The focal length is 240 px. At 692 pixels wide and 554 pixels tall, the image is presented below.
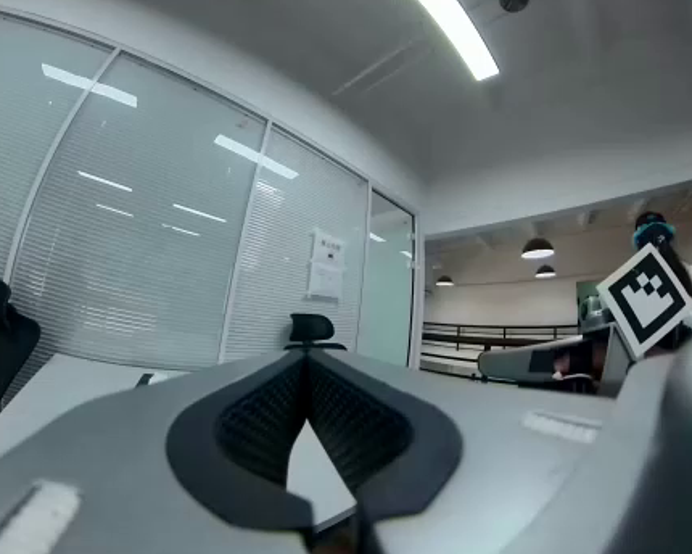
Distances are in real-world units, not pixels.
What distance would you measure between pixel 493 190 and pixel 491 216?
1.036ft

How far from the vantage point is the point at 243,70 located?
125.2 centimetres

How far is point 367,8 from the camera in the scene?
4.289ft

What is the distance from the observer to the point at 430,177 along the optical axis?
3126mm

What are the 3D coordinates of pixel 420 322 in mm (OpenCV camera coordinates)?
(856, 534, 2814)

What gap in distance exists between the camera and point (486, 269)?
5481 millimetres

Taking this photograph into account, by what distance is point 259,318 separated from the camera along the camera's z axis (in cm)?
138.0

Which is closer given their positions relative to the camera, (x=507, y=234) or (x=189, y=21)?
(x=189, y=21)

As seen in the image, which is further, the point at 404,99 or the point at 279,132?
the point at 404,99

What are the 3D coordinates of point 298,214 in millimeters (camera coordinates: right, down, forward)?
(-324, -426, 1609)

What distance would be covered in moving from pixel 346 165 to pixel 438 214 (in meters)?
1.507

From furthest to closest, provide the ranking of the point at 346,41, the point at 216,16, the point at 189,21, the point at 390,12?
1. the point at 346,41
2. the point at 390,12
3. the point at 216,16
4. the point at 189,21

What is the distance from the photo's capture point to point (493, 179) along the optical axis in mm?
2509

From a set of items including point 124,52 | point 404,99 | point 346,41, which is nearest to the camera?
point 124,52

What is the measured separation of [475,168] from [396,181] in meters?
1.042

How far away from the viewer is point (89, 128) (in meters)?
0.625

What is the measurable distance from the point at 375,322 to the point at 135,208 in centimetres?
199.0

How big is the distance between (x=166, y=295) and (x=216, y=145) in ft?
2.942

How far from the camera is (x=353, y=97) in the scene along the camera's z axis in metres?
2.180

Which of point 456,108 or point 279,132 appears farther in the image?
point 456,108

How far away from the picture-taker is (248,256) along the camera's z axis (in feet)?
4.355

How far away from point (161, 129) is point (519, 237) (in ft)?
20.238

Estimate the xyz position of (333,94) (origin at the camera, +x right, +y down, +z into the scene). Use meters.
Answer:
(-0.065, -1.774, 1.963)
